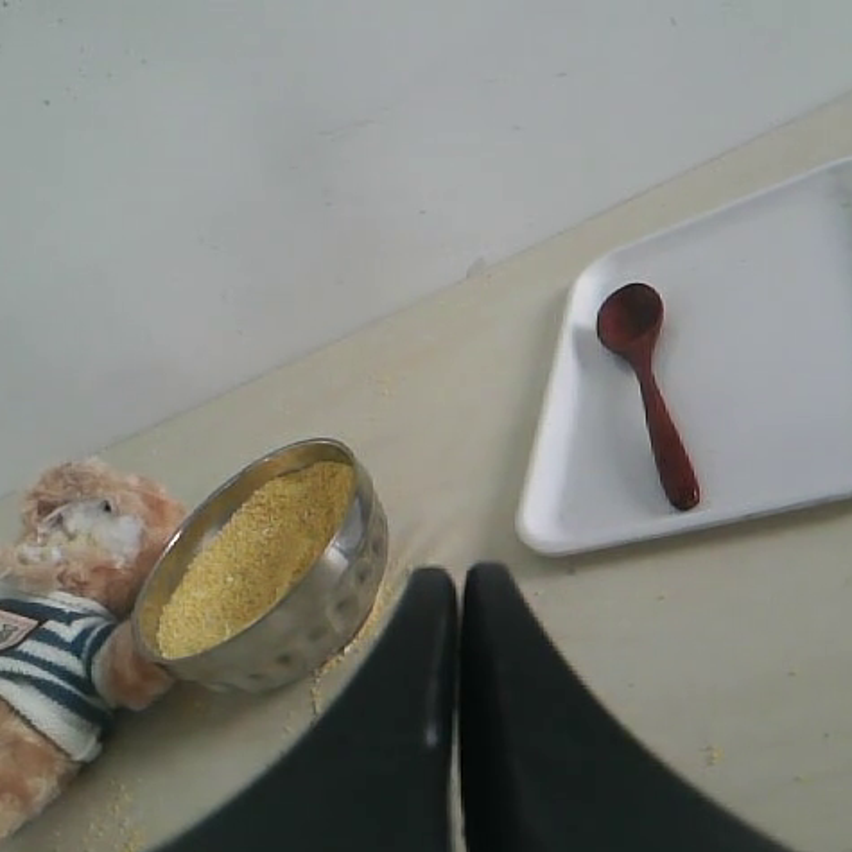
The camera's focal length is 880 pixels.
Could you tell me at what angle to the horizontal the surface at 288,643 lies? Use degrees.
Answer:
Roughly 72 deg
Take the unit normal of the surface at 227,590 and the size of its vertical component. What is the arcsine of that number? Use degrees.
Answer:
Roughly 73 deg
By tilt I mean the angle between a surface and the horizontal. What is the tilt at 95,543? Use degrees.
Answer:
Roughly 53 deg
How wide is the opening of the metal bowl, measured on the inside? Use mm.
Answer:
Roughly 132 mm
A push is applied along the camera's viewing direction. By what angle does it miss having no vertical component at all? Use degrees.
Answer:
Roughly 28 deg
